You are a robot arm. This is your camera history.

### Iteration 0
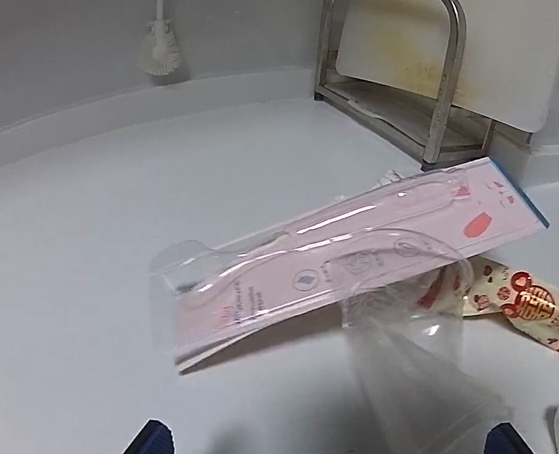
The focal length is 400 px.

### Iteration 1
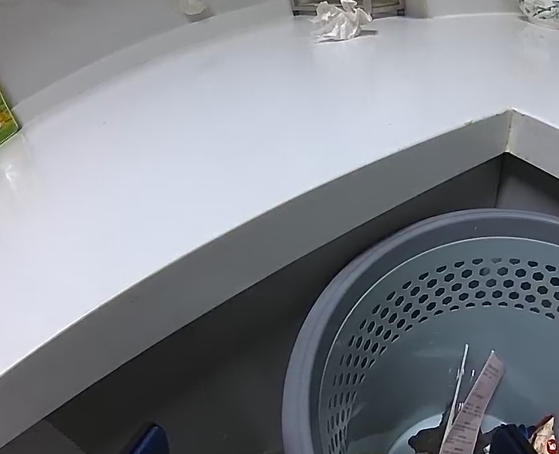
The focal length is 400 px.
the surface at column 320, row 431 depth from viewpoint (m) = 0.18
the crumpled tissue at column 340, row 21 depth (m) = 0.44
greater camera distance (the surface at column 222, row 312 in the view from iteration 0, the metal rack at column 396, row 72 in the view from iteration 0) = metal rack at column 396, row 72 in the view from iteration 0
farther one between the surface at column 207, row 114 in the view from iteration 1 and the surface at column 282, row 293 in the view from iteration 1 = surface at column 207, row 114 in the view from iteration 1
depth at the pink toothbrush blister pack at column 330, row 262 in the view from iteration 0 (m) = 0.17
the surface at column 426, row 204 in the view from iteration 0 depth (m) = 0.17
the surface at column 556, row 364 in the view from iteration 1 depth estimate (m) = 0.27
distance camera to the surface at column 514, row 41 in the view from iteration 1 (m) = 0.42
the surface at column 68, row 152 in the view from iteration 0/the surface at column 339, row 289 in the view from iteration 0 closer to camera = surface at column 339, row 289 in the view from iteration 0
